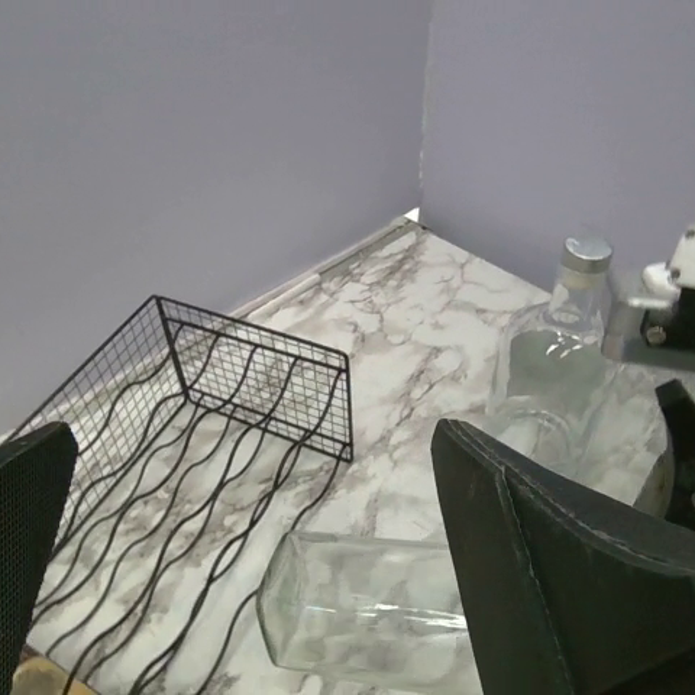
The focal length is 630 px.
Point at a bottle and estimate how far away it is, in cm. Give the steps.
Location: (555, 372)
Endpoints: (505, 328), (617, 369)
Size in the image = √((617 − 505)² + (369 − 328)²) = 119 px
Physical size ≈ 9.1 cm
Depth = focal length × physical size ÷ size in the image = 630 × 9.1 ÷ 119 = 48.2 cm
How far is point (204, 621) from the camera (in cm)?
50.4
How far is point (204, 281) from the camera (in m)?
0.742
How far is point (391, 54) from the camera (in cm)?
75.1
